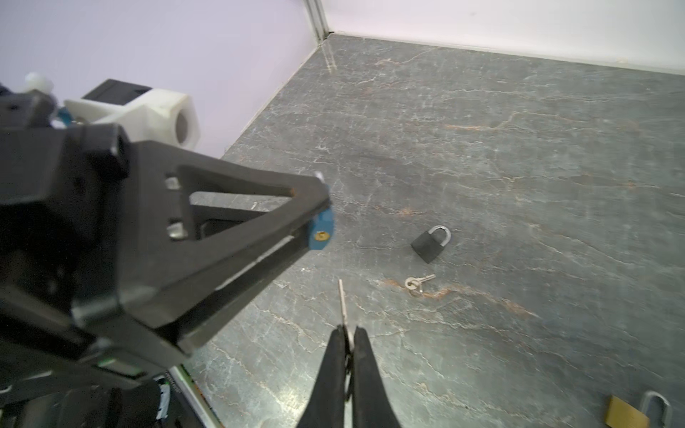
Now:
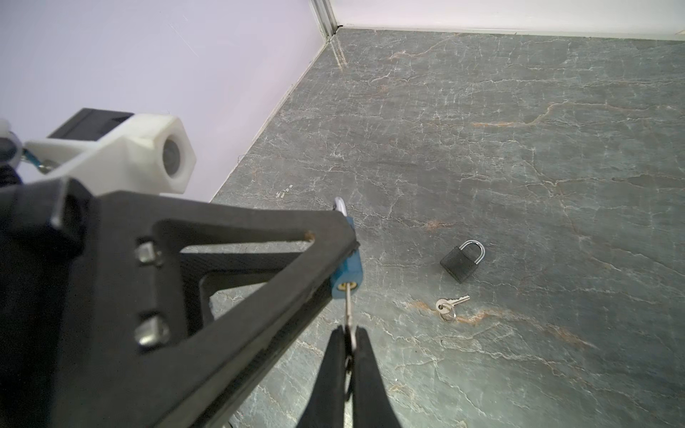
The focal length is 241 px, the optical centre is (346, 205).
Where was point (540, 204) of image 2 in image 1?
[499, 197]
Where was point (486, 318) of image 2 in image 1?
[448, 294]
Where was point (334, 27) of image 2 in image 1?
[326, 32]
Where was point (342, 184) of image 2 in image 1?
[326, 174]
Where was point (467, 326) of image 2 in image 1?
[431, 300]
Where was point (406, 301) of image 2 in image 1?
[378, 279]
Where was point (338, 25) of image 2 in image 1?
[329, 31]
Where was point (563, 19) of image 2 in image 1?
[526, 42]
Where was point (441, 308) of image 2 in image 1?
[410, 285]
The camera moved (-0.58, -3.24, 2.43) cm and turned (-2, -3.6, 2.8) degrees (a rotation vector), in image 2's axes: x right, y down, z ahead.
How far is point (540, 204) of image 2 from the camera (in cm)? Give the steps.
Match in image 1: (499, 197)
Lens distortion: small
Corrected for the turn = (499, 197) rotated by (2, 3.6, -2.8) degrees = (521, 180)
Shift in y = 180 - 204 = -24 px
Pixels from centre = 180 - 205 = -25 px
Depth = (focal length * move down - pixels from centre * move ahead) / shift = (241 * (-3.24) - (-25) * 2.43) / (-24) = (-780.84 - (-60.75)) / (-24) = -720.09 / (-24) = 30.0 cm
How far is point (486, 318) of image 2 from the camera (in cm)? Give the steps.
Match in image 1: (448, 294)
Lens distortion: small, but non-square pixels can throw off triangulation
Depth: about 26.6 cm
